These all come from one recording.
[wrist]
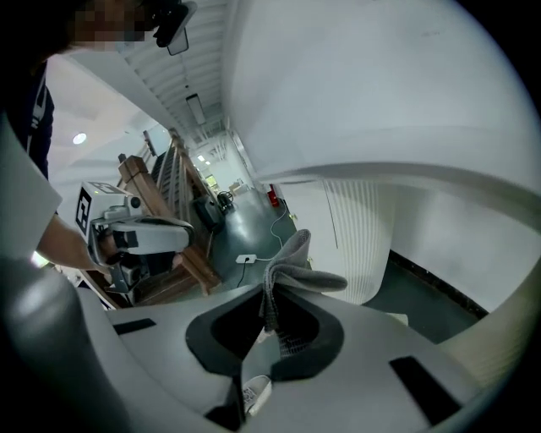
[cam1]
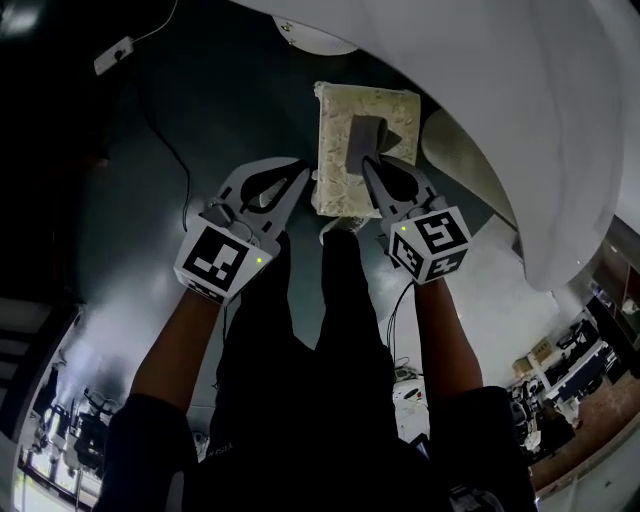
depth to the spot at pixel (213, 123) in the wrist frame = 3.01 metres.
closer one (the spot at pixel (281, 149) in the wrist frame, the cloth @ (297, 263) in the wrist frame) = The cloth @ (297, 263) in the wrist frame.
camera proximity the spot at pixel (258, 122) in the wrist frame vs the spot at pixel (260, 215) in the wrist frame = The spot at pixel (258, 122) in the wrist frame.
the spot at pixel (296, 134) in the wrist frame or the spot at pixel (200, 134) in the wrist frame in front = The spot at pixel (296, 134) in the wrist frame.
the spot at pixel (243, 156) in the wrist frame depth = 3.29 metres.
